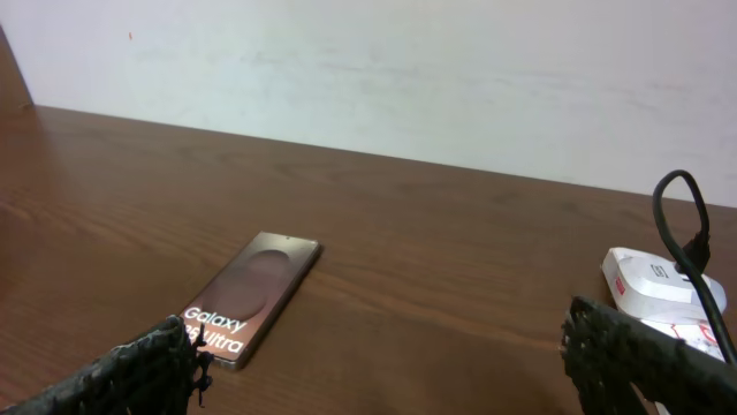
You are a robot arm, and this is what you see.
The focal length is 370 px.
In this photo, of the point at 435,182 and the point at 475,296, the more distant one is the point at 435,182.
Looking through the camera, the point at 31,317 is about 31.8 centimetres away.
In this image, the depth of the point at 686,35 is roughly 45.1 centimetres.
Taking depth into account, the point at 310,36 and the point at 557,395 are 55.8 centimetres apart.
